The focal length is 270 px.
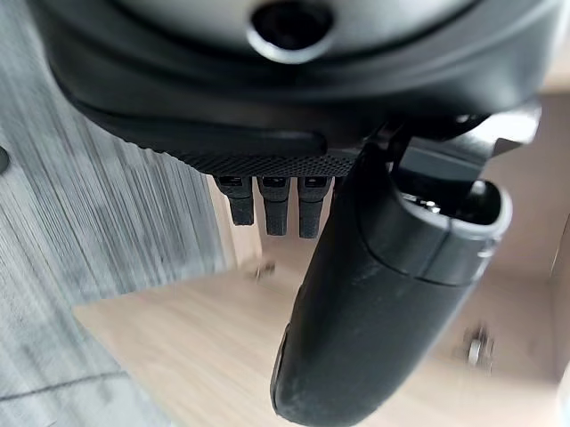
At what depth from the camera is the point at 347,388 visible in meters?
0.07

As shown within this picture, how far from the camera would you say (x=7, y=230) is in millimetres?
483

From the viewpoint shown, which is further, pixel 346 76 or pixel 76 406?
pixel 76 406

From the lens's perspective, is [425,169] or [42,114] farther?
[42,114]

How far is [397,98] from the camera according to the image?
0.162 feet

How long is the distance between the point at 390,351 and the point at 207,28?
0.231 ft

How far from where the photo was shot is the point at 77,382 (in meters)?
0.61

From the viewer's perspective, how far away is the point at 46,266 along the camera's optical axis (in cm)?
53.5

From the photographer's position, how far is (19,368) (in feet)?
1.70

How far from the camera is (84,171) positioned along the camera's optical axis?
56.1cm

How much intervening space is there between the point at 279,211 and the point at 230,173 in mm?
74

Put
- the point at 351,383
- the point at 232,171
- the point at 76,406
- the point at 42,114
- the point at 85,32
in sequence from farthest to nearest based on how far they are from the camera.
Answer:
1. the point at 76,406
2. the point at 42,114
3. the point at 232,171
4. the point at 351,383
5. the point at 85,32

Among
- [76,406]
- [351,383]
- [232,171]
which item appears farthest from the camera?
[76,406]

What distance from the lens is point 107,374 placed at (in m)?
0.66

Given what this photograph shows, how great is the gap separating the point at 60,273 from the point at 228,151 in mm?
689

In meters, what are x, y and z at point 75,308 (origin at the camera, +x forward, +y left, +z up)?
(0.581, 0.480, -0.181)

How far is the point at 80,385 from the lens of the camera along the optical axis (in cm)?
61.3

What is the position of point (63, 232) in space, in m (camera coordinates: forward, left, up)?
(0.549, 0.476, -0.018)

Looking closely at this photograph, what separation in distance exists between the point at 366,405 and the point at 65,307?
72.5cm

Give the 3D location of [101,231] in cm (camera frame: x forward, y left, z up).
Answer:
(60.1, 43.8, -1.7)

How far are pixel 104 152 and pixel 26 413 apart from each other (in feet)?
1.84

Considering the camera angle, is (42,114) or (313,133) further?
(42,114)

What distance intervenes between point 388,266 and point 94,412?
2.952ft
